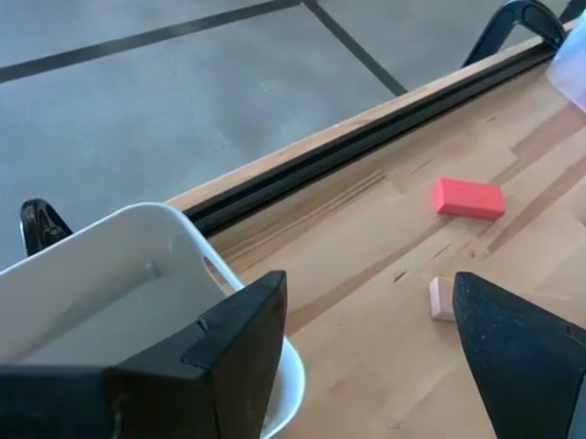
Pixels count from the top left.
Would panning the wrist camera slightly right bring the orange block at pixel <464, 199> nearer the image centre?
yes
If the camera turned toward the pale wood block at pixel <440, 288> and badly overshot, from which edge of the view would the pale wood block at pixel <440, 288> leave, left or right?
left
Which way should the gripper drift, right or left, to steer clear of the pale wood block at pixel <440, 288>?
left
